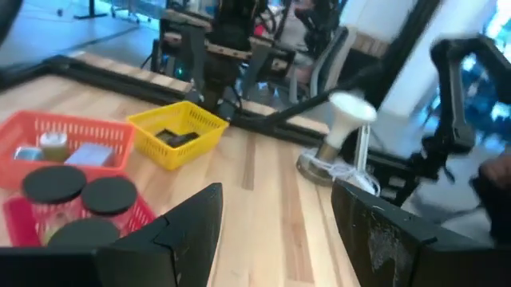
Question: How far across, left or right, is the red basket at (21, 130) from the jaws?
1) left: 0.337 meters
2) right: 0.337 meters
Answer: 1) left: 0.337 meters

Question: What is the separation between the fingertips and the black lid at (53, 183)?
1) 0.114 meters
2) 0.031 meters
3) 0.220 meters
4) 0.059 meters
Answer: 3) 0.220 meters

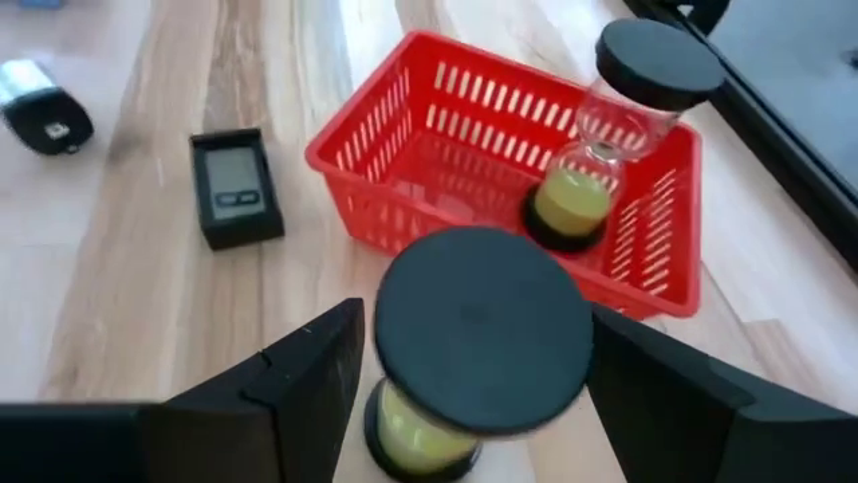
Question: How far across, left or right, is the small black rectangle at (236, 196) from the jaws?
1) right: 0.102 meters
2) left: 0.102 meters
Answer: 2) left: 0.102 meters

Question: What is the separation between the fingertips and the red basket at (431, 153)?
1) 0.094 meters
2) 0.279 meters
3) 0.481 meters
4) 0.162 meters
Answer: 4) 0.162 meters

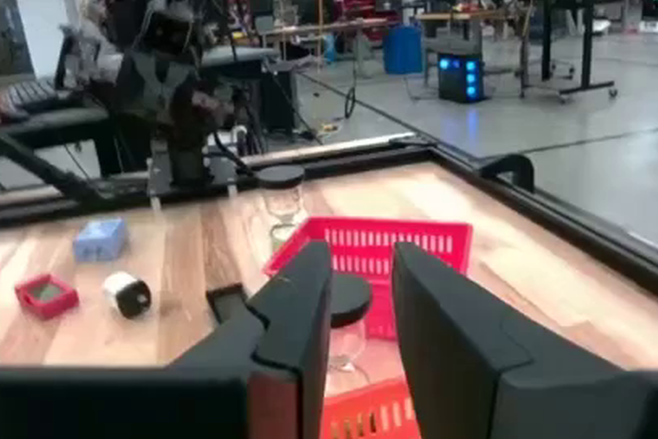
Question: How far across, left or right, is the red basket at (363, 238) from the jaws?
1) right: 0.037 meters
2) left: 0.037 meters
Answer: 1) right: 0.037 meters

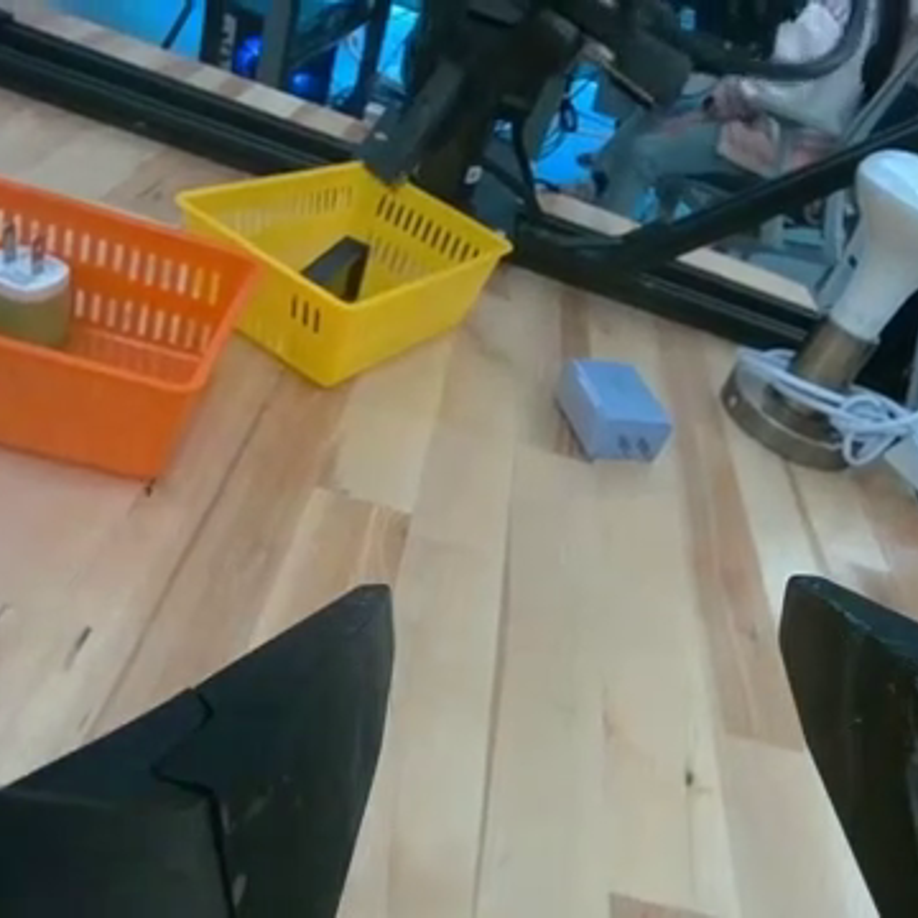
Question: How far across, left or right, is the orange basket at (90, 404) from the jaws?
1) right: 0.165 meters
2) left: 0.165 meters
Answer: 2) left: 0.165 meters

